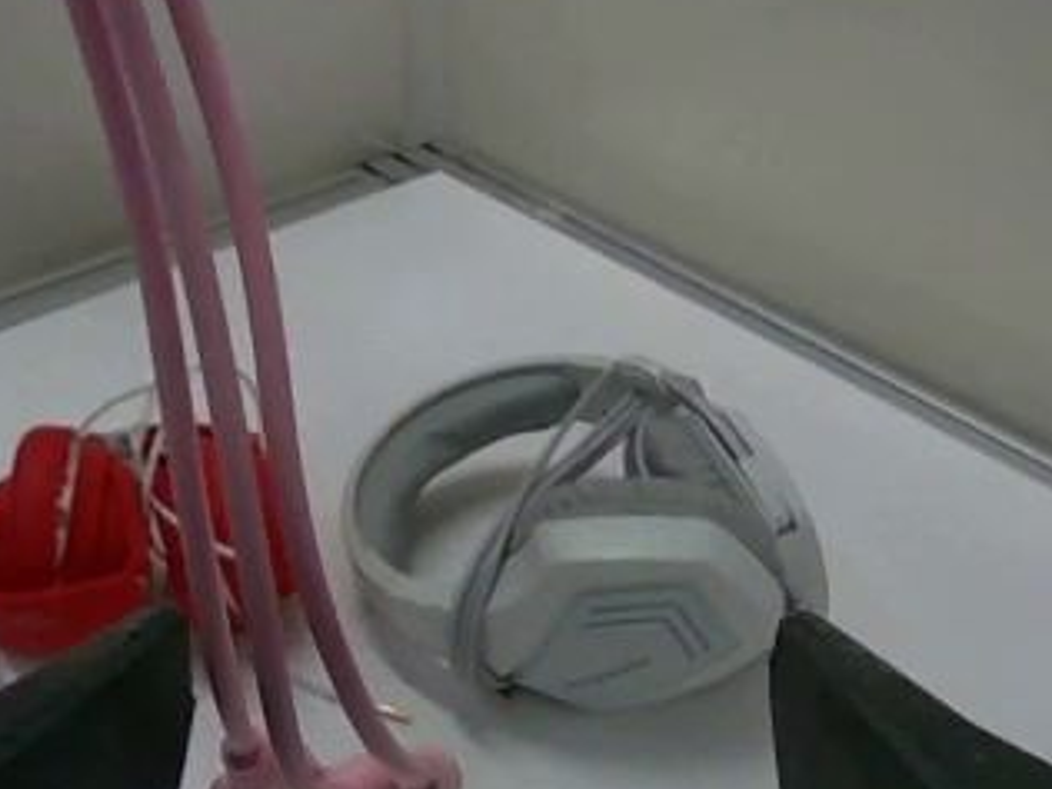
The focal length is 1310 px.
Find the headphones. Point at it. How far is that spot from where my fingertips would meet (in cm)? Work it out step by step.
Where the fingertips would meet: at (473, 645), depth ≈ 14.9 cm
Headphones: at (624, 587), depth ≈ 46.9 cm
Forward = object depth − fingertip depth = 46.9 − 14.9 = 32.0 cm
Right of the fingertips ≈ 4.1 cm
Down from the fingertips ≈ 2.1 cm
Straight-line distance = √(forward² + right² + down²) = √(32.0² + 4.1² + 2.1²) = 32.3 cm
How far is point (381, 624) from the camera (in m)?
0.563
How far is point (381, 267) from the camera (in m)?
0.808
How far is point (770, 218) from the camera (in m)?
0.798
